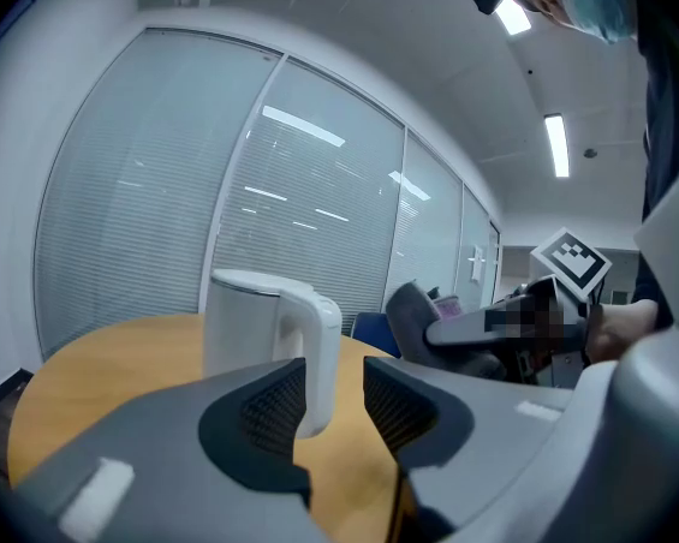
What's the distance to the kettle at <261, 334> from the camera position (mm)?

The depth is 170 mm.

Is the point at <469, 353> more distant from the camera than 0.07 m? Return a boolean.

true

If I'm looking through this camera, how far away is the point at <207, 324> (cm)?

17.7 cm.

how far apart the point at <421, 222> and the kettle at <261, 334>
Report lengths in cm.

They're about 157.4 cm apart.

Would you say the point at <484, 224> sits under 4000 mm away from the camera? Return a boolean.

true

